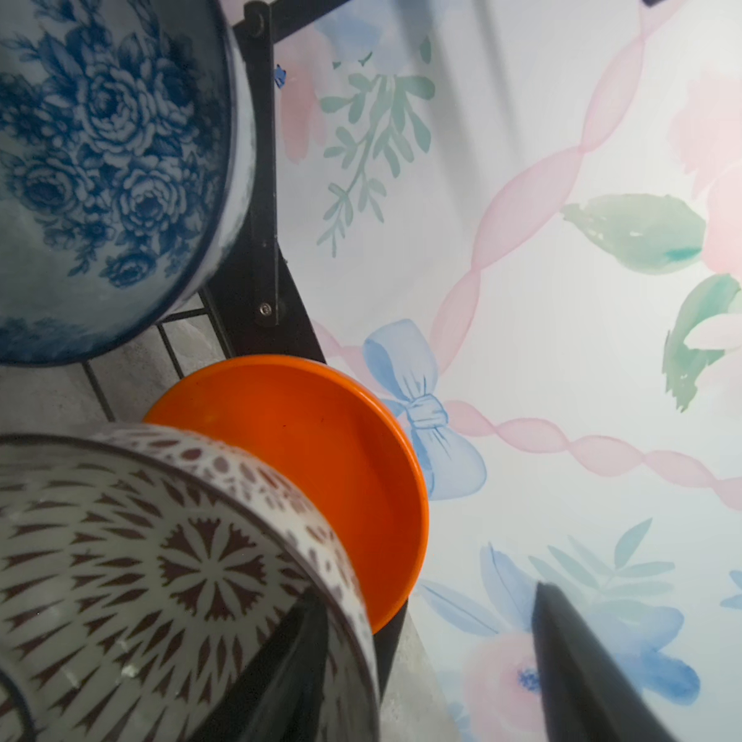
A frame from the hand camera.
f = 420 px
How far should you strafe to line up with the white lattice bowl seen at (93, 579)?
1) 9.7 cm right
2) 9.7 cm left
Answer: 2
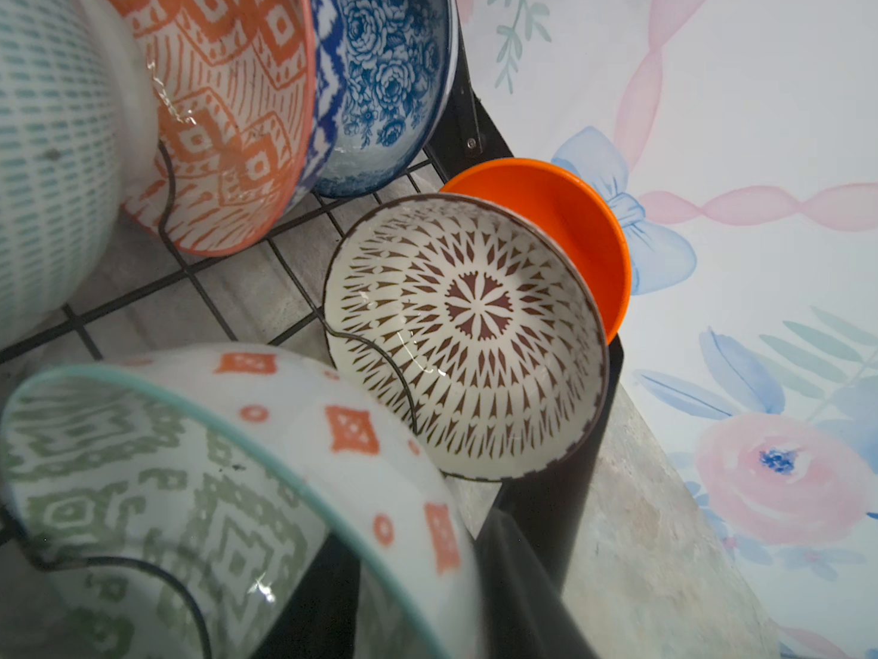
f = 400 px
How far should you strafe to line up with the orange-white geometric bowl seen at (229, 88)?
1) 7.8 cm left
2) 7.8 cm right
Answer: 1
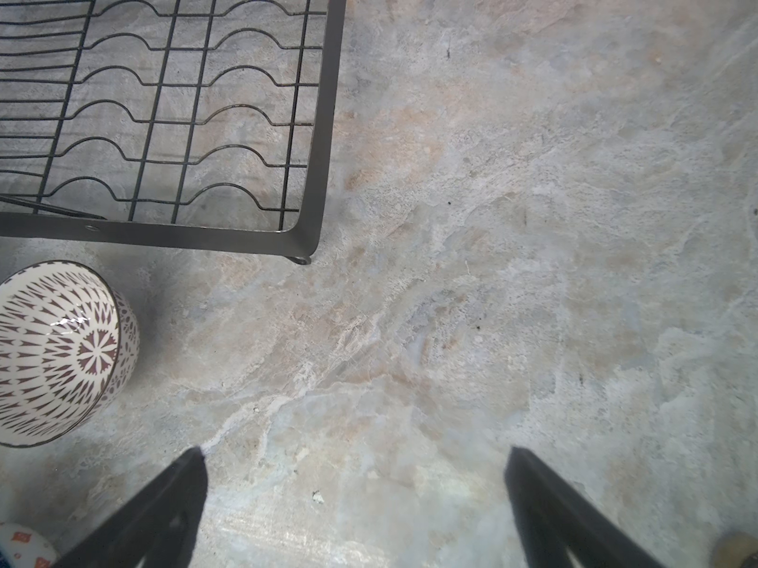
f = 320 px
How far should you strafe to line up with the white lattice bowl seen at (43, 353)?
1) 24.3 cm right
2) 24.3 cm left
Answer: 2
